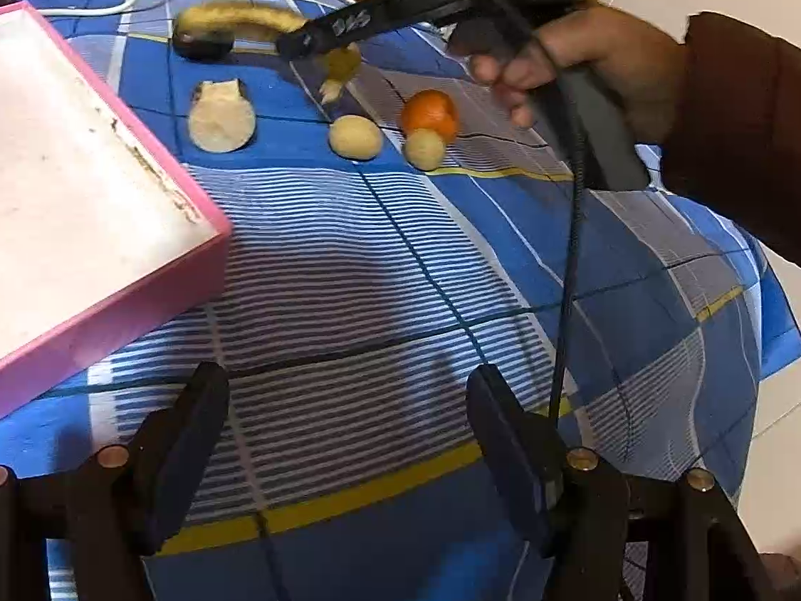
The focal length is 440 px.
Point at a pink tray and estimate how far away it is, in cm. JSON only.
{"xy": [38, 233], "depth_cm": 13.4}
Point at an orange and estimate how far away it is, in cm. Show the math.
Location: (430, 108)
Opposite edges: (402, 109), (458, 118)
Apparent size = sqrt((458 - 402)**2 + (118 - 109)**2) = 57 px
Real size ~ 3.5 cm
Distance = focal length * real size / apparent size = 440 * 3.5 / 57 = 27.0 cm
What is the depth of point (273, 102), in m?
0.260
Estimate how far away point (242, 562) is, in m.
0.090
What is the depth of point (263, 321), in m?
0.143
